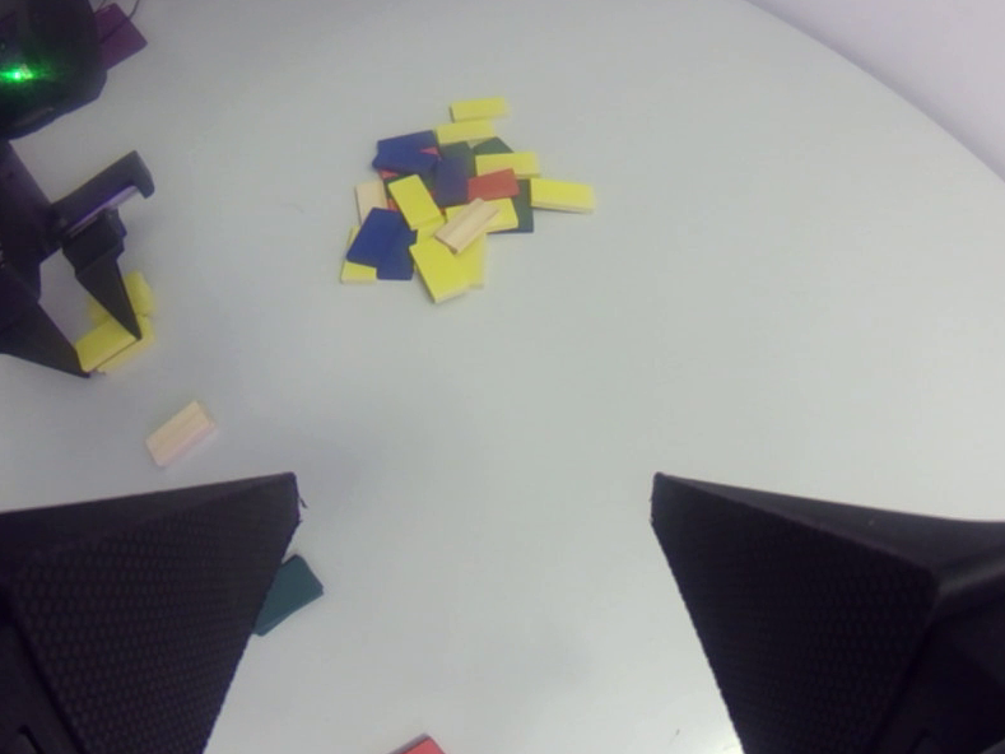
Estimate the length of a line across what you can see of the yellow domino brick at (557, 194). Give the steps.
Real size ≈ 4.1 cm
Opposite edges: (531, 192), (594, 199)
Size in the image = √((594 - 531)² + (199 - 192)²) = 63 px
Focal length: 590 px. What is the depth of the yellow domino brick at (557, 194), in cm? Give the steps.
Distance = focal length · real size / size in the image = 590 · 4.1 / 63 = 38.4 cm
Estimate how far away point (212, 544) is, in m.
0.081
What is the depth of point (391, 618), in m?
0.248
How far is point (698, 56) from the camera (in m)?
0.470
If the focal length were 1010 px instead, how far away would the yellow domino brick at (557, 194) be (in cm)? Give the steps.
Distance = focal length · real size / size in the image = 1010 · 4.1 / 63 = 65.7 cm
